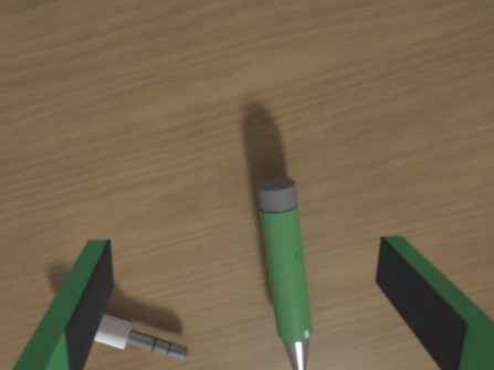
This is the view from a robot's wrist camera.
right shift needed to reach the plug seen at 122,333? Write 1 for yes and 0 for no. 0
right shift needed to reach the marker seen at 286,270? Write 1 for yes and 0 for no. 1
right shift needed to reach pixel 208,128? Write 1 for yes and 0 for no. 0
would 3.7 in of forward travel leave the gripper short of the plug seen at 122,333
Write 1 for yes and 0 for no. 0
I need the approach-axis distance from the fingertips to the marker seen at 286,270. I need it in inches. 1.7 in
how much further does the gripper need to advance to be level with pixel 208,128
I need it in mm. 62 mm
